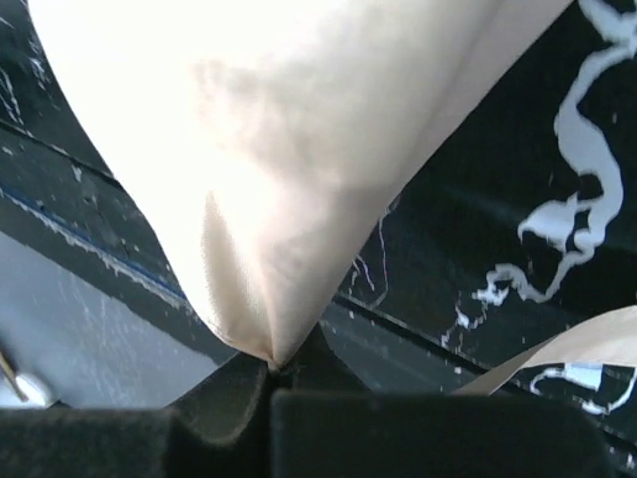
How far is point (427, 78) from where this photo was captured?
0.11 metres

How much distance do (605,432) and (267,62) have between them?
188mm

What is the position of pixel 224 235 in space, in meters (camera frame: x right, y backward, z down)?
(-0.019, -0.110, -0.001)

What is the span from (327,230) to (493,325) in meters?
0.12

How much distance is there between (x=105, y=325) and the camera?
17.71 inches

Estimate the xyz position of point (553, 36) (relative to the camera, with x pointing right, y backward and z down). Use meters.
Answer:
(0.059, -0.135, -0.051)

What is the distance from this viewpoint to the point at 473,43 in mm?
111

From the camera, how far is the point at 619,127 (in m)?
0.14

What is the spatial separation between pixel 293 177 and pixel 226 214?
0.02 metres

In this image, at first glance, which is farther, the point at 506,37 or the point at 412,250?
the point at 412,250

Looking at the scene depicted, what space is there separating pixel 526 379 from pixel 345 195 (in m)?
0.14

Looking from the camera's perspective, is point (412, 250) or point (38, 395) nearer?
point (412, 250)

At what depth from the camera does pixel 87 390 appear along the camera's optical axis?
626 millimetres

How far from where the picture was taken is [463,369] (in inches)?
8.98

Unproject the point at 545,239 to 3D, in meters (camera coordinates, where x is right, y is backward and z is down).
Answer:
(0.072, -0.169, 0.000)

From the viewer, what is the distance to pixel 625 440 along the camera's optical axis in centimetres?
19.8

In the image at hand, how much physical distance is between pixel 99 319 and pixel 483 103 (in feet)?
1.28

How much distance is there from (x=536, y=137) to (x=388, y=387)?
15.8 centimetres

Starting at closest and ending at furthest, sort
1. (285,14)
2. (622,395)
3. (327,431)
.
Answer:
(327,431)
(285,14)
(622,395)

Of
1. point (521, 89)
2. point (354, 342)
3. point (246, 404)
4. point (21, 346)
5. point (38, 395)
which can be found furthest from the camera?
point (38, 395)

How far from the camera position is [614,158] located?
14.3 cm

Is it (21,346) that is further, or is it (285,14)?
(21,346)

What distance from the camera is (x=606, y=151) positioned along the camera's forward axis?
0.14 meters
